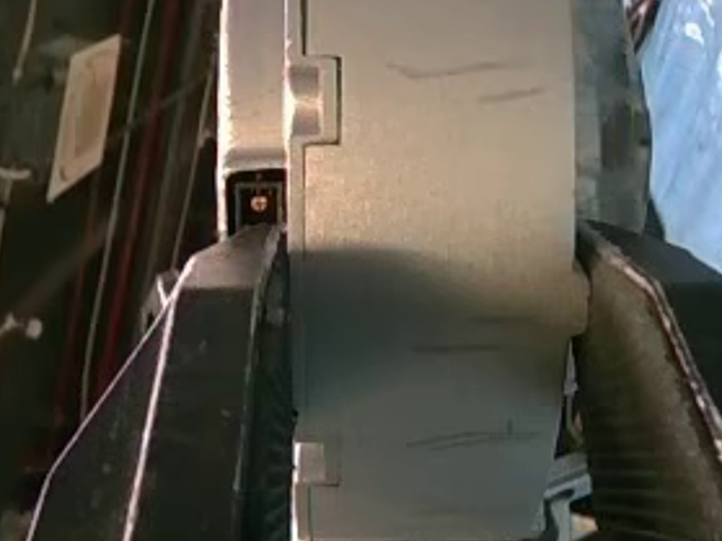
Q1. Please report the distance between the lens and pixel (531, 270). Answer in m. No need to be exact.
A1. around 0.09 m

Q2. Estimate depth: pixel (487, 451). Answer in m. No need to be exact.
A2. around 0.10 m

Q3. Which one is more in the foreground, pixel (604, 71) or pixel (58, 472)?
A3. pixel (58, 472)

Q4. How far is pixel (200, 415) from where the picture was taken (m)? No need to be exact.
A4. around 0.07 m

